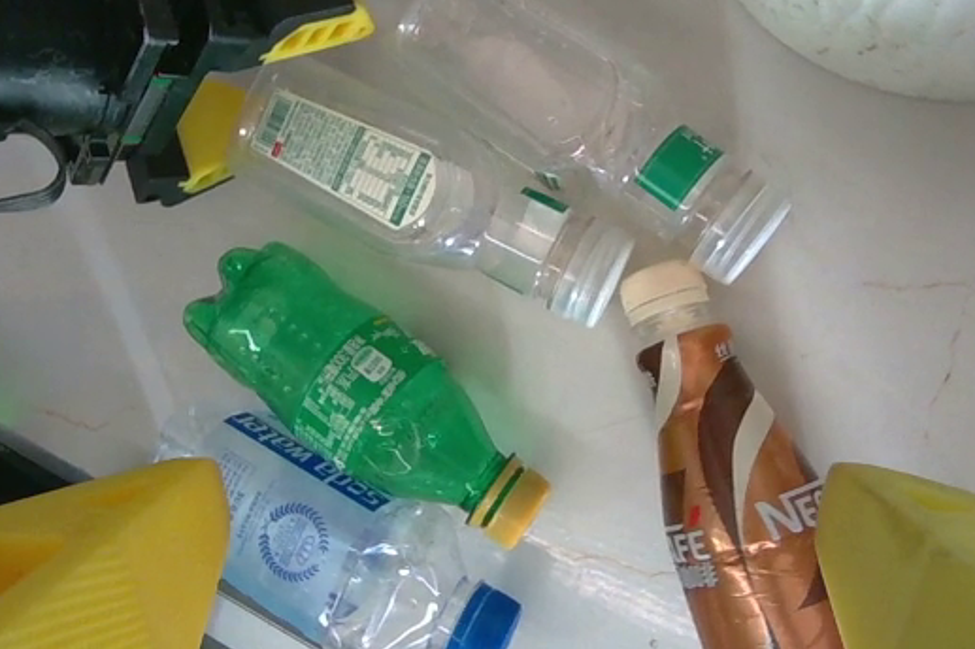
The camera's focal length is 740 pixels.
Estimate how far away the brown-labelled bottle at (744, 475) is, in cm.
25.0
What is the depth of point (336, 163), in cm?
29.0
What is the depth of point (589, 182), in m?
0.305
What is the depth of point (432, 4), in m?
0.313
